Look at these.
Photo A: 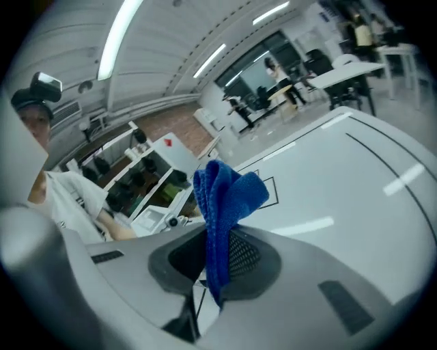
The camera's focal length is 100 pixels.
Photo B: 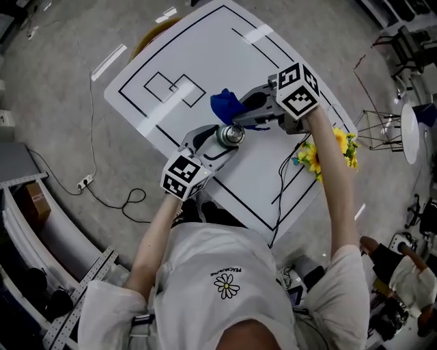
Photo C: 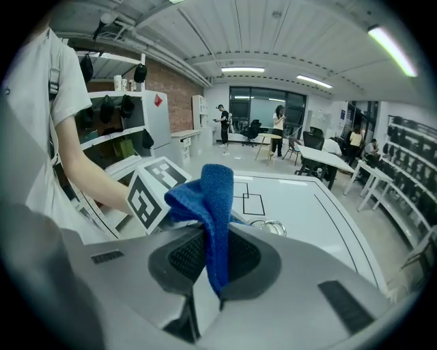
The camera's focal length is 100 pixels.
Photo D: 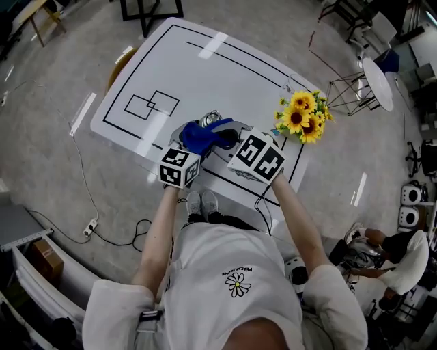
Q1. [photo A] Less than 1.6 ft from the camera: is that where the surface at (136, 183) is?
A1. no

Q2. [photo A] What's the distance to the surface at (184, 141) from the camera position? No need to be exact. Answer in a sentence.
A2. Judging by eye, the surface at (184, 141) is 9 ft from the camera.

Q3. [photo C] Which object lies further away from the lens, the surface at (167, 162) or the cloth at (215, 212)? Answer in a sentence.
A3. Depth comparison of the surface at (167, 162) and the cloth at (215, 212): the farther is the surface at (167, 162).

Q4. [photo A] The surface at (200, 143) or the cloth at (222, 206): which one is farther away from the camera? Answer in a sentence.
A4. Of the surface at (200, 143) and the cloth at (222, 206), the more distant from the viewpoint is the surface at (200, 143).

